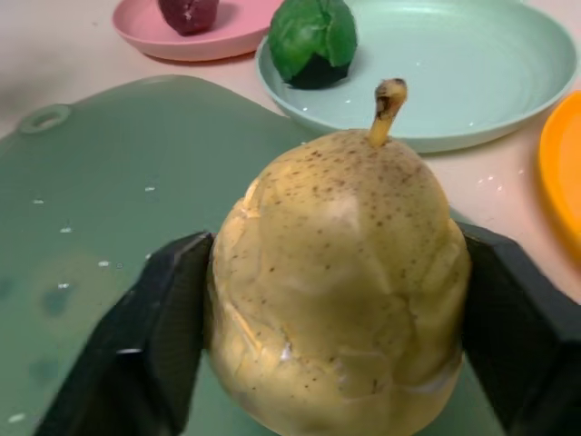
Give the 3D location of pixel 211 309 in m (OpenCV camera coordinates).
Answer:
(-0.017, 0.020, 0.080)

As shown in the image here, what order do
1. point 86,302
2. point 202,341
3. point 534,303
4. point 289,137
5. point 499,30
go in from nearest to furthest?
point 534,303 < point 202,341 < point 86,302 < point 289,137 < point 499,30

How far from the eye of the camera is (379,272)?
0.062m

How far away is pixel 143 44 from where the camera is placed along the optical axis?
0.287 m

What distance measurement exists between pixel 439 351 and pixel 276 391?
0.033 metres

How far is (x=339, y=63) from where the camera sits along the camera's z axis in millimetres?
229

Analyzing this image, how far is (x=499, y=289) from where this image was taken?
0.069 metres

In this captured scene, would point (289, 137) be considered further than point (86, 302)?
Yes

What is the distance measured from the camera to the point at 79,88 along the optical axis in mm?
285

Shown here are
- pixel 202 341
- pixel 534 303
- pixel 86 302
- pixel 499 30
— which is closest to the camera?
pixel 534 303

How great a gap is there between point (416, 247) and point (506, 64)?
0.228 m

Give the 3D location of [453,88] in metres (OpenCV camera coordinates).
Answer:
(0.106, -0.083, 0.227)

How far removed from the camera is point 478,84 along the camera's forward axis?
225mm

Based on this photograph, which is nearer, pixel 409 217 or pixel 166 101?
pixel 409 217

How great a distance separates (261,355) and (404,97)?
0.054 metres

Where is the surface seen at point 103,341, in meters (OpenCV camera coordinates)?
(-0.030, 0.020, 0.059)

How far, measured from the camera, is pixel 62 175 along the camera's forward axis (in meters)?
0.211

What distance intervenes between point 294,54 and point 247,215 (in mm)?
177

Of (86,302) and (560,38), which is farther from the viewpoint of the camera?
(560,38)

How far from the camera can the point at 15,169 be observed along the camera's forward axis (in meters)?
0.220

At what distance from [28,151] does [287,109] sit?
0.172 meters

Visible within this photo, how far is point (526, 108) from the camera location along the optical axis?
19.6 centimetres

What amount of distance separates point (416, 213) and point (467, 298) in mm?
26
